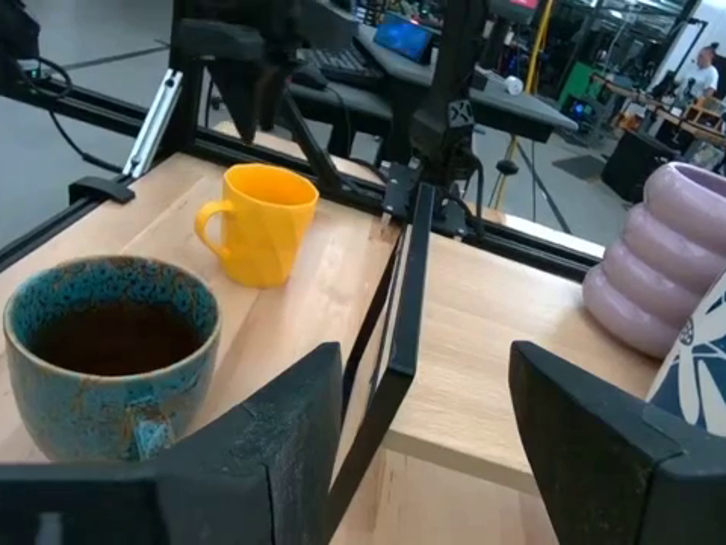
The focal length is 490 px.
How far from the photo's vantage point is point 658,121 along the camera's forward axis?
4540 millimetres

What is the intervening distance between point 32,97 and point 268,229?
0.497 m

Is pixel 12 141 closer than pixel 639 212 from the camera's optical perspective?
No

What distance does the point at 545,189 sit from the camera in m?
3.834

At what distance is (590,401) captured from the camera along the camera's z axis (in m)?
0.074

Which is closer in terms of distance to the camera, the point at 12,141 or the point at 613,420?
the point at 613,420

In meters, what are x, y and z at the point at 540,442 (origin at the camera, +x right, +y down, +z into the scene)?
(0.033, 0.031, 0.088)

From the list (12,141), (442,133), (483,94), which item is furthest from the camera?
(12,141)

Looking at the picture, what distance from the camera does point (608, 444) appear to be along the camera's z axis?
6.6 cm

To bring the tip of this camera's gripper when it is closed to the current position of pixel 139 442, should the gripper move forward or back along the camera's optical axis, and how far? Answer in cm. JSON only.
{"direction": "forward", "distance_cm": 10.7}

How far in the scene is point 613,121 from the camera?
5202 mm

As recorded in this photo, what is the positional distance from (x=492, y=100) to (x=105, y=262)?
3.020ft

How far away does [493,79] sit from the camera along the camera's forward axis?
1.172 m

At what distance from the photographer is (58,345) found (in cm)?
27.9

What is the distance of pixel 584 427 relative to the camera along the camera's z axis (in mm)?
72

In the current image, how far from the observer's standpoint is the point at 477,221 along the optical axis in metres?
0.727

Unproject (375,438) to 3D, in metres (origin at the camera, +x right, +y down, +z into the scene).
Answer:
(0.005, 0.067, 0.198)

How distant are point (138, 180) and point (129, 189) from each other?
40 mm

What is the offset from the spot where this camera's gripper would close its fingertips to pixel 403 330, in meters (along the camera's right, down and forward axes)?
(0.001, 0.004, 0.090)

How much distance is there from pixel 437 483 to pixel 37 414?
260mm

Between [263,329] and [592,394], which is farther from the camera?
[263,329]

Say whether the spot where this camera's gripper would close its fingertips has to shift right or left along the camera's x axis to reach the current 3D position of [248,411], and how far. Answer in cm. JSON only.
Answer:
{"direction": "left", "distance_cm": 3.2}

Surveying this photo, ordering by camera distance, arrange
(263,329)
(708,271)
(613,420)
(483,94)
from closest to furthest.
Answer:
1. (613,420)
2. (708,271)
3. (263,329)
4. (483,94)

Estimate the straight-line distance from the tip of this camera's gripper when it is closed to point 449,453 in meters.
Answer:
0.110

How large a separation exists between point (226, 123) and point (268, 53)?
447mm

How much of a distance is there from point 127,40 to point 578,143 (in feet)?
15.338

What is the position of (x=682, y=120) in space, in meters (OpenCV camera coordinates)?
(2.766, -1.314, 4.097)
